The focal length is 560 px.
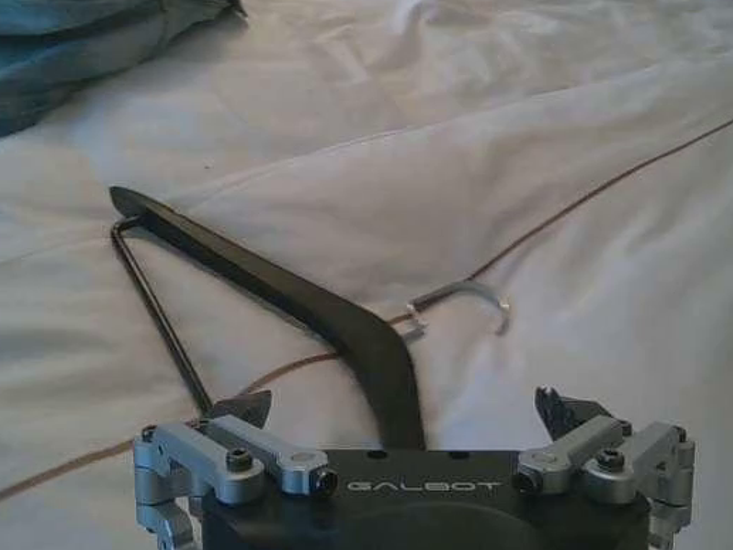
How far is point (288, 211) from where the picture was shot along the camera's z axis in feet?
1.45

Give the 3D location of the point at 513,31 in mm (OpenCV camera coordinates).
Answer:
(215, -355, 801)

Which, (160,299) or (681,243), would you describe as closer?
(160,299)

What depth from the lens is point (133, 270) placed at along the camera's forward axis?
1.290ft

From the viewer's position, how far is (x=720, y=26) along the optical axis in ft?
3.80

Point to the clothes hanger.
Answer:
[287,287]

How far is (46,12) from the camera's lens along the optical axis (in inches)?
18.84

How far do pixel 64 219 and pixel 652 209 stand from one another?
494 millimetres

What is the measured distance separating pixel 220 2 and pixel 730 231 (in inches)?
23.12

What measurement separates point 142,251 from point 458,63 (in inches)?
19.24

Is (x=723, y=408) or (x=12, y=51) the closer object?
(x=723, y=408)

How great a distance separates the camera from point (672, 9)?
3.767 feet

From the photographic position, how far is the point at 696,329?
397 mm

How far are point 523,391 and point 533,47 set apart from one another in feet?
1.95

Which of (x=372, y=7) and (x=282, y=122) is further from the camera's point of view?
(x=372, y=7)

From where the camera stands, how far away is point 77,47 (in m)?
0.51

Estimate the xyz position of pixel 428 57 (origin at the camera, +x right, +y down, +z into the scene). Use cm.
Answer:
(8.1, -28.2, 71.6)

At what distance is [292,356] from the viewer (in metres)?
0.36
